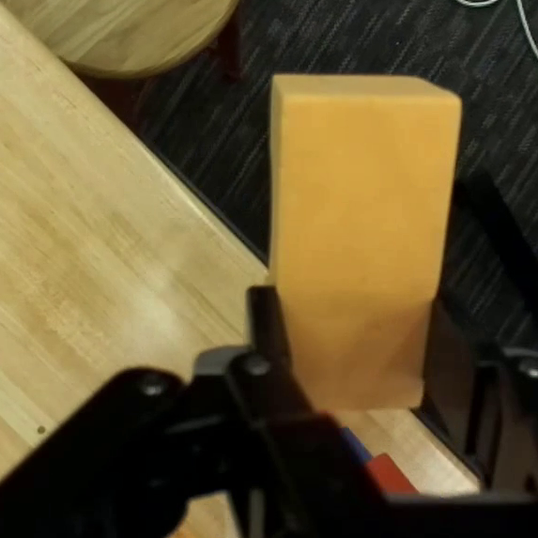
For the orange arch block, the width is 4.0 cm.
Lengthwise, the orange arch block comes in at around 8.1 cm.
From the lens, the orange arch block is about 15.4 cm away.
